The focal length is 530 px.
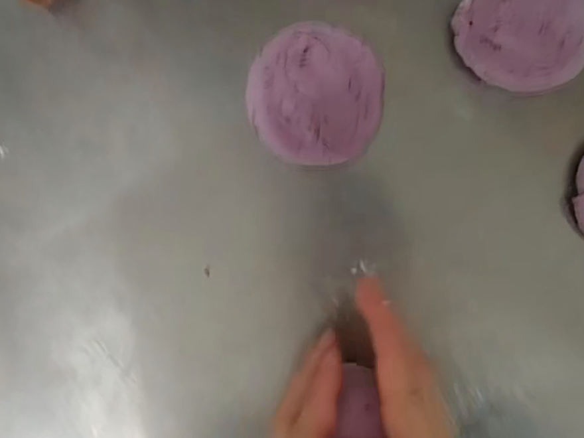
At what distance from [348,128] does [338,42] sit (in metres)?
0.047

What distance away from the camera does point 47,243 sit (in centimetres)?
31.5

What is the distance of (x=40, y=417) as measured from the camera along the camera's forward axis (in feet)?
1.037

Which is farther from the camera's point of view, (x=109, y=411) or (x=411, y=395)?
(x=109, y=411)

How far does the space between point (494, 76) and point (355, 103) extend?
0.075 metres

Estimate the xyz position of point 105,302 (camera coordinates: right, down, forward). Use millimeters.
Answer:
(-111, 50, 316)

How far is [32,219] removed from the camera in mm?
313

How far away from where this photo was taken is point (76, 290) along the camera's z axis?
0.315 metres

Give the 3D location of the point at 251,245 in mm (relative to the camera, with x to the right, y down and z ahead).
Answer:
(-26, 17, 332)

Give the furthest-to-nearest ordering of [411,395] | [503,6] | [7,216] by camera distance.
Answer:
[7,216] → [503,6] → [411,395]

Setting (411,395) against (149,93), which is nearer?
(411,395)

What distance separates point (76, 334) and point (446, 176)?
252 millimetres

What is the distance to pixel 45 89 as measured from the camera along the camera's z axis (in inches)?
12.24

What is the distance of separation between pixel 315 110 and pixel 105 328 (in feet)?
0.583

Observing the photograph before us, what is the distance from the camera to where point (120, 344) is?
317 mm

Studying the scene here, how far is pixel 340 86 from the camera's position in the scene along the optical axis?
29.2 centimetres

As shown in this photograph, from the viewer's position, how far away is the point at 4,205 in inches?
12.34

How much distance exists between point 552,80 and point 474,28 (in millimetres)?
49

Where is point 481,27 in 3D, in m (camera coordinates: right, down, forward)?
(0.102, -0.103, 0.285)

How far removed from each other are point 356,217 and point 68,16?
0.209 m

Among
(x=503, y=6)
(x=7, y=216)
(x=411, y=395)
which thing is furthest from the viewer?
(x=7, y=216)

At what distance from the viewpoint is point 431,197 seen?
0.360 meters
